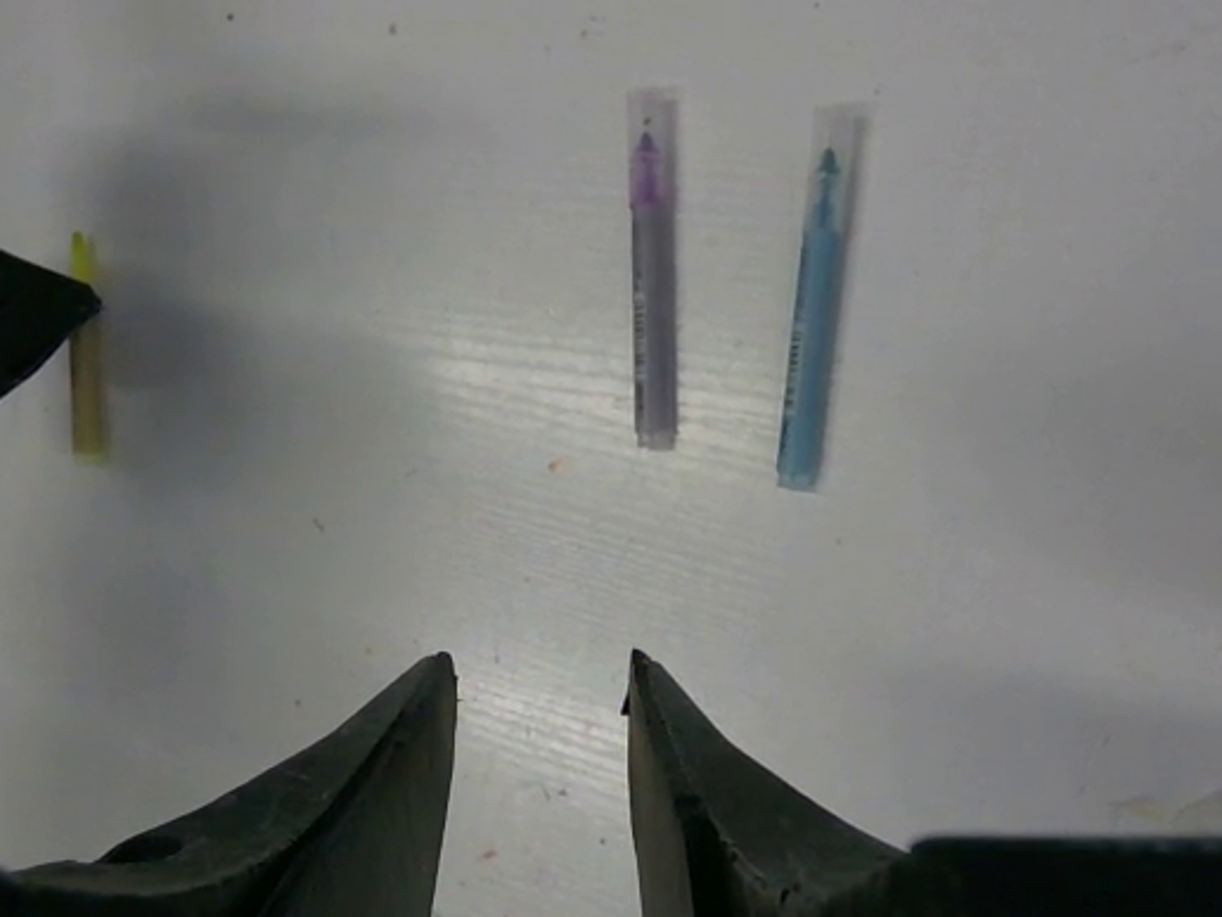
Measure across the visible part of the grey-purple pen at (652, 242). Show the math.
Actual span ≈ 12.2 cm
Edges: (652, 88), (652, 449)
Span in pixels = 449 − 88 = 361 px
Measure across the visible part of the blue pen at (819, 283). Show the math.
Actual span ≈ 10.8 cm
Edges: (796, 489), (834, 150)
Span in pixels = √((834 − 796)² + (489 − 150)²) = 341 px
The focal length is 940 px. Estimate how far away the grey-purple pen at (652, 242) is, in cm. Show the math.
Depth = focal length × actual span ÷ span in pixels = 940 × 12.2 ÷ 361 = 31.8 cm
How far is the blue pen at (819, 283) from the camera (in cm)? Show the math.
Depth = focal length × actual span ÷ span in pixels = 940 × 10.8 ÷ 341 = 29.8 cm
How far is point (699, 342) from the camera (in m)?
0.31
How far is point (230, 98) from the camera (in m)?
0.39
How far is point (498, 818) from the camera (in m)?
0.36
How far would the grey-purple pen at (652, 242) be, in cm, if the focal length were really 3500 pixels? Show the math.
Depth = focal length × actual span ÷ span in pixels = 3500 × 12.2 ÷ 361 = 118.3 cm
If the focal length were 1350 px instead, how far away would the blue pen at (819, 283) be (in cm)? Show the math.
Depth = focal length × actual span ÷ span in pixels = 1350 × 10.8 ÷ 341 = 42.8 cm
